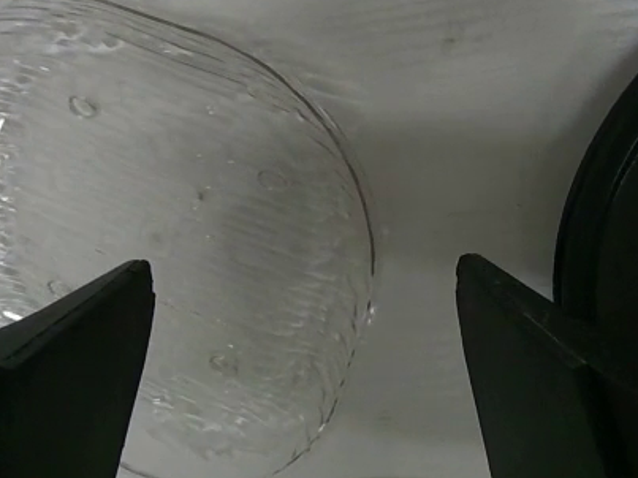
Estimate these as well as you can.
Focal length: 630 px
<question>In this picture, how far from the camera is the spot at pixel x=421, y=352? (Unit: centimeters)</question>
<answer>18.2 cm</answer>
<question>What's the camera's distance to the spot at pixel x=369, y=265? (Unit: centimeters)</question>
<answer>17.8 cm</answer>
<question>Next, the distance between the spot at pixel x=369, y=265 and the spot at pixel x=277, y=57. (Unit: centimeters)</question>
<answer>6.2 cm</answer>
